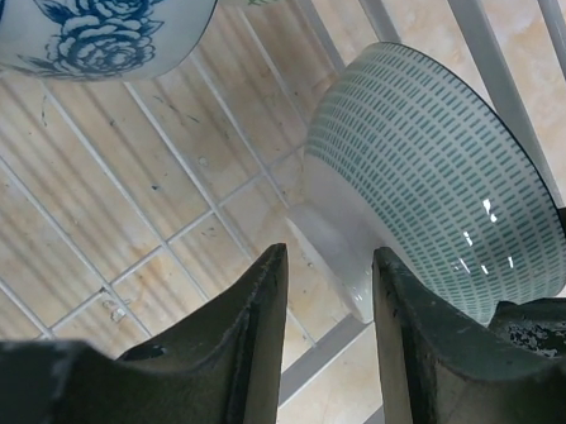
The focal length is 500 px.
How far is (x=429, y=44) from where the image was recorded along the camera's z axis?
28.4cm

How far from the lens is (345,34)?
0.870 feet

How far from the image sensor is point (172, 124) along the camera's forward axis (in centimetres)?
24.4

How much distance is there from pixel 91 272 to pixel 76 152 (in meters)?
0.057

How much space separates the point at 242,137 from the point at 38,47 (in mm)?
139

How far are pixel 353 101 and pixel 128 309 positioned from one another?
160 millimetres

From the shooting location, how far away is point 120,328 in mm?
251

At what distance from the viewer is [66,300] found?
24.1cm

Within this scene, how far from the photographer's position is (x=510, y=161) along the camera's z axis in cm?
12.8

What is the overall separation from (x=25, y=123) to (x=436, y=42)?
22.1 centimetres

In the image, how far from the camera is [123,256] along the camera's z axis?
0.807 feet

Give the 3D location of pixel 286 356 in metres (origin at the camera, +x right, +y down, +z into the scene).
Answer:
(0.003, 0.082, 0.285)

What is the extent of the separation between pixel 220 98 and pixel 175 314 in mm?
112

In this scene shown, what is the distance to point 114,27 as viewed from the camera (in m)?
0.120

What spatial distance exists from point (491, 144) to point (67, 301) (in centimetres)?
20.2

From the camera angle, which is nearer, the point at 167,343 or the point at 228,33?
the point at 167,343

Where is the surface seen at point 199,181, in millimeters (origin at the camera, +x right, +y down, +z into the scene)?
(-41, -15, 252)

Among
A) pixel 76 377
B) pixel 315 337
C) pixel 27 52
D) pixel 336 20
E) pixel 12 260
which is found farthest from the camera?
pixel 315 337

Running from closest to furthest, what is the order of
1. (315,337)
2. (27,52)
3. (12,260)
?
(27,52), (12,260), (315,337)

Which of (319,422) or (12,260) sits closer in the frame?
(12,260)

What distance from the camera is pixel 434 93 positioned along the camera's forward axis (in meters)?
0.137

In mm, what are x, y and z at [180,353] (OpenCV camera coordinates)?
(-15, 21, 76)

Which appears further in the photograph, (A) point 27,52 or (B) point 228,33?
(B) point 228,33
